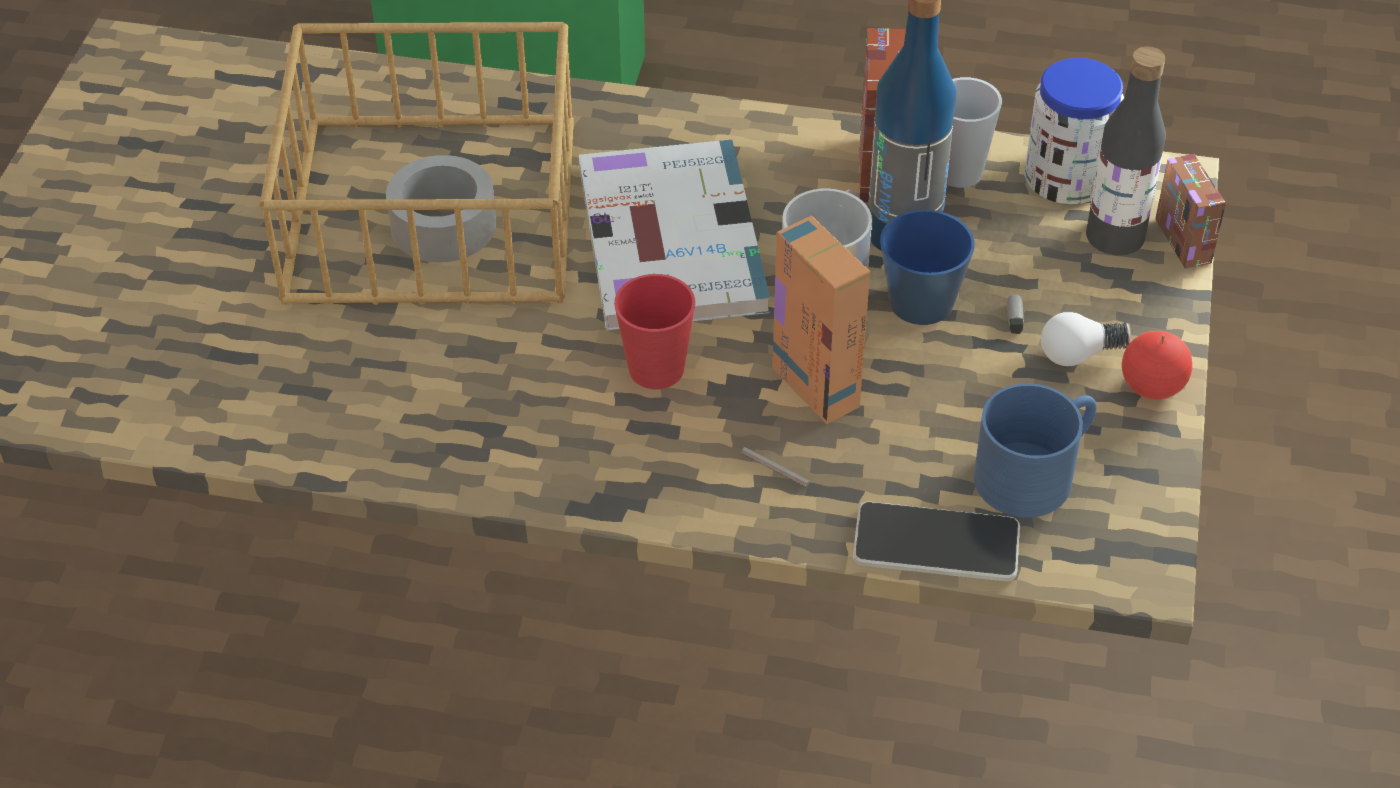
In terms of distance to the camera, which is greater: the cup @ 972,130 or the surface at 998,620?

the surface at 998,620

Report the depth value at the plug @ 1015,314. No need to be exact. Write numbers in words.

two hundred fifteen centimetres

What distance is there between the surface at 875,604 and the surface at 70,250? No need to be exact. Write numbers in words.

one hundred eighteen centimetres

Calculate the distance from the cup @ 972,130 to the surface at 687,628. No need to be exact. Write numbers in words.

ninety-three centimetres

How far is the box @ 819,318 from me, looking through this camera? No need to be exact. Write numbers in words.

one hundred ninety-nine centimetres

